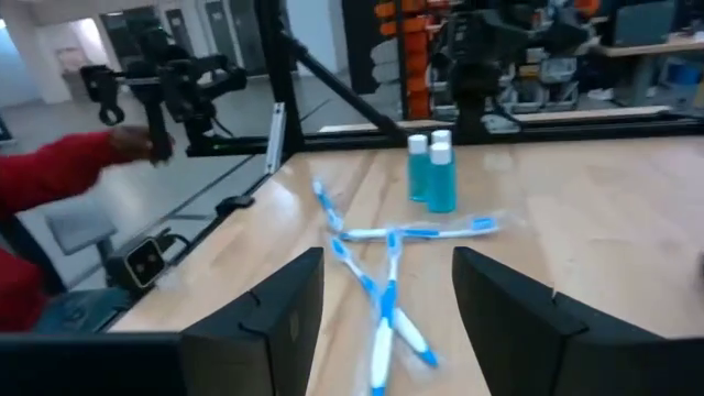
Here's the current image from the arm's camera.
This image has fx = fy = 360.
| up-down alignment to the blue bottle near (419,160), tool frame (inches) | 2.3 down |
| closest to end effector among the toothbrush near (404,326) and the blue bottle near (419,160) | toothbrush |
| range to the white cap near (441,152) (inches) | 16.8 |
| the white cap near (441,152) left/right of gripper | right |
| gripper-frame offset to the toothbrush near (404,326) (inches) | 1.2 right / 5.8 down / 5.7 forward |
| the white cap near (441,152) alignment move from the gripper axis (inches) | 3.7 right / 1.6 down |
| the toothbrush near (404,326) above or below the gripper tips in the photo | below |
